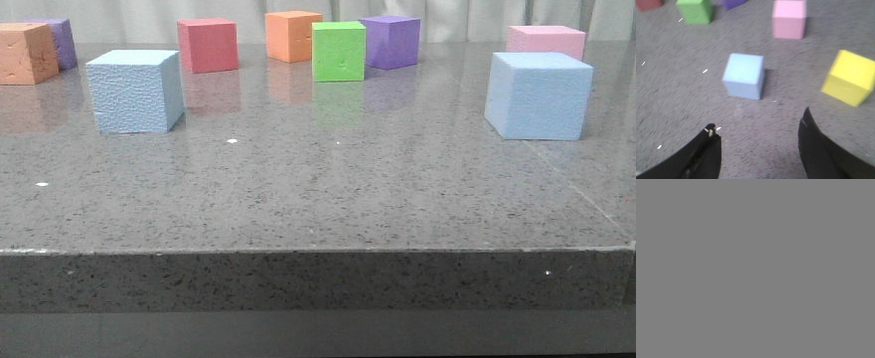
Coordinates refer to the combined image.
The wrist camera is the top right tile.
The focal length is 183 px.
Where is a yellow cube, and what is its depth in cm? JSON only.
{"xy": [850, 78], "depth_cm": 28.8}
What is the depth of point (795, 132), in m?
0.309
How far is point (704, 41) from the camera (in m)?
0.440
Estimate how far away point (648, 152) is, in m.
0.310
